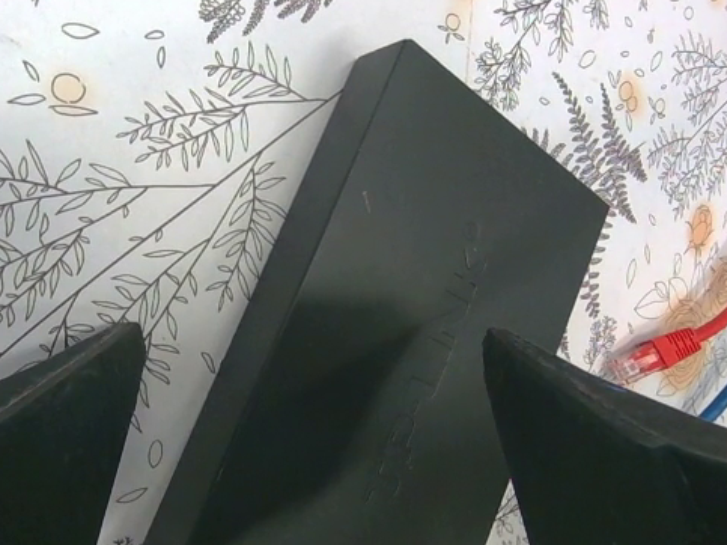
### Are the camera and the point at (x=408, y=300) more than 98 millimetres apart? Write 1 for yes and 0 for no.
1

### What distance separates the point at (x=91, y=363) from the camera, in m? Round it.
0.11 metres.

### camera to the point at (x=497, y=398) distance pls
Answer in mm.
143 millimetres.

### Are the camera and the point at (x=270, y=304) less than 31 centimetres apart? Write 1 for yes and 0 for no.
1

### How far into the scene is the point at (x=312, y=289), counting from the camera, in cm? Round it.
15 centimetres.

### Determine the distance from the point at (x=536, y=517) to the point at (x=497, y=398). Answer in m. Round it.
0.03 metres.

